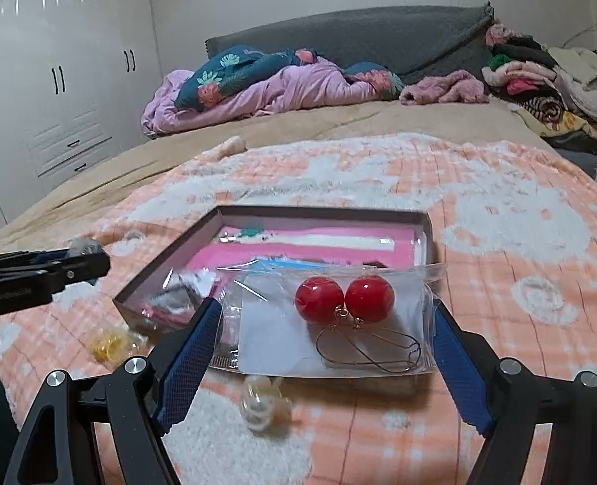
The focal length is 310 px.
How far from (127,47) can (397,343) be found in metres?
3.108

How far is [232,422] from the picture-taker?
0.206m

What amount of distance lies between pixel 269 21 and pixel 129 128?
59.91 inches

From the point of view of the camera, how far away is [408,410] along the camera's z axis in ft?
0.608

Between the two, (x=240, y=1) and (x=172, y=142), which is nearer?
(x=172, y=142)

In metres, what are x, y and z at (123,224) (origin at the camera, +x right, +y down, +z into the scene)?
(-0.316, -0.028, 0.489)

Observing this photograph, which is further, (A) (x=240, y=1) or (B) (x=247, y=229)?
(A) (x=240, y=1)

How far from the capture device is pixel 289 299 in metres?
0.122

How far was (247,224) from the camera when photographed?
445 millimetres

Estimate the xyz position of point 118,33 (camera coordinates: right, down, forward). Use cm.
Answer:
(-167.9, -181.7, 191.0)

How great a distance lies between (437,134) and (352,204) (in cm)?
48.5

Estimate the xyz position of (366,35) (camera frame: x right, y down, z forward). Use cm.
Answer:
(42.9, -136.4, 165.0)

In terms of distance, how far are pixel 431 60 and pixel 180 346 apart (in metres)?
2.071

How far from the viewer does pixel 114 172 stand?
1.047m

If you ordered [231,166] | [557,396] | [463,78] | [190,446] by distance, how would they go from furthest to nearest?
[463,78] → [231,166] → [190,446] → [557,396]

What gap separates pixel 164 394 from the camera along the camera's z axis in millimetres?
66

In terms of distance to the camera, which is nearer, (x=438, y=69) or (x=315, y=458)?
(x=315, y=458)

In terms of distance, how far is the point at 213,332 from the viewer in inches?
4.06

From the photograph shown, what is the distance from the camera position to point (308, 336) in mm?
114

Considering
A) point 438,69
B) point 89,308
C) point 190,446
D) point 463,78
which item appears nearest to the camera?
point 190,446

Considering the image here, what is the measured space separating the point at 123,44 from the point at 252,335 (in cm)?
306.2

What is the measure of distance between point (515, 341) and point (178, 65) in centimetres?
312.6

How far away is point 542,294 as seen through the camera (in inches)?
9.06
